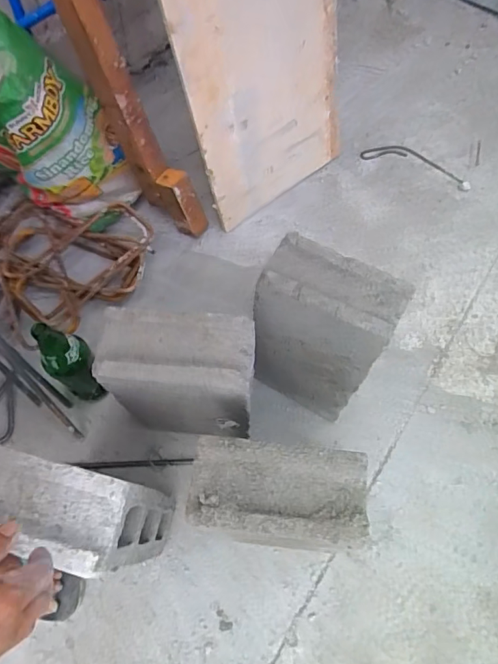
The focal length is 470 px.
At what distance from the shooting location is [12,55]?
79.3cm

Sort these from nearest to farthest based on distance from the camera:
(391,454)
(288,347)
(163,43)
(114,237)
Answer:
(288,347) < (391,454) < (114,237) < (163,43)

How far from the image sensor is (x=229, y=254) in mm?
1123

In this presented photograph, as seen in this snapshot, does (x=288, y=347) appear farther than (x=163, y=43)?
No

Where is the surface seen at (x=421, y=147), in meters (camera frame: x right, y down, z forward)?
(0.469, -0.503, 1.236)

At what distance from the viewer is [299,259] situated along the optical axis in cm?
65.9

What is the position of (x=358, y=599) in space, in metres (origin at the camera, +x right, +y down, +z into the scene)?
(0.190, 0.462, 0.840)

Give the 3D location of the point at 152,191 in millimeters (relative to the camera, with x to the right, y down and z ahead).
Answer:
(-215, -316, 1024)

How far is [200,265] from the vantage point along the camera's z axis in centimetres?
110.4

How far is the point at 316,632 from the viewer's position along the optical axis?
0.825m

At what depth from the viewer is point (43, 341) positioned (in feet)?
2.387

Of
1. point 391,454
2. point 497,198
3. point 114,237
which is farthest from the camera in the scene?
point 497,198

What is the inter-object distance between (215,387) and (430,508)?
569 millimetres

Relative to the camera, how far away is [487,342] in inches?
40.36

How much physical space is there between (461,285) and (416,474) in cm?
45.2

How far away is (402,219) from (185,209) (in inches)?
21.24

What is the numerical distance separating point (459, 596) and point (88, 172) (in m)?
1.084

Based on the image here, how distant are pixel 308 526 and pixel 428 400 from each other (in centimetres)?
57.5

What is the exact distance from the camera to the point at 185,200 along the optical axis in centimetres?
101.1

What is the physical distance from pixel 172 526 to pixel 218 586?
12.8 centimetres

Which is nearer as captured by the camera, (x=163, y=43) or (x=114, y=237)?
(x=114, y=237)

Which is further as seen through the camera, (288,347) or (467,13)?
(467,13)

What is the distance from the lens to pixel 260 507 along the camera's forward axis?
526 mm
